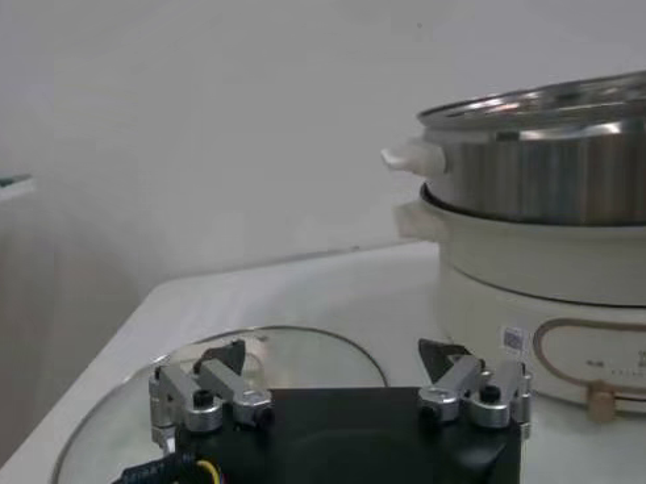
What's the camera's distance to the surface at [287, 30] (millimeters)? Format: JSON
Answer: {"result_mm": 618}
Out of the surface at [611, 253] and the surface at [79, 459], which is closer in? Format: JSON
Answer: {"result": "surface at [611, 253]"}
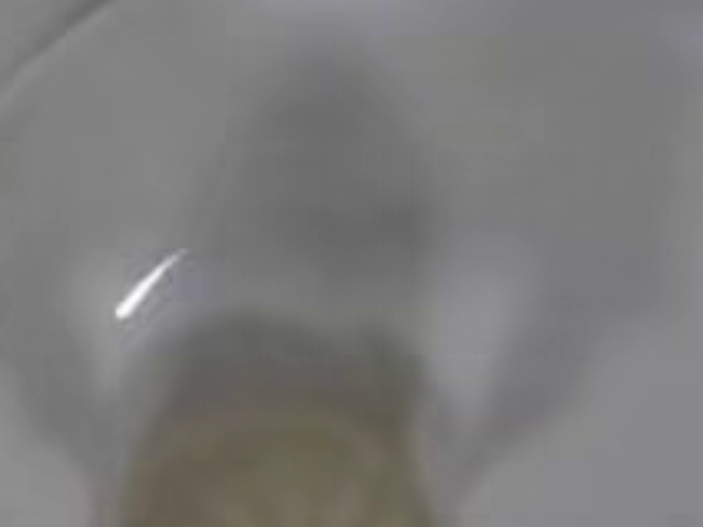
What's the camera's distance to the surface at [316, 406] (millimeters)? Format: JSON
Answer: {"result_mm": 249}
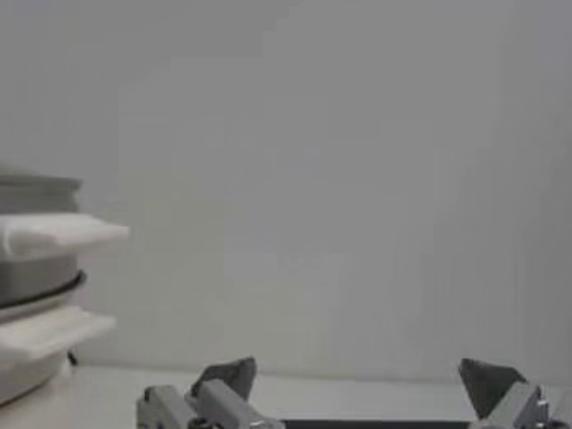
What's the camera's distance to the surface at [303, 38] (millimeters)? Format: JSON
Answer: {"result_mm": 595}
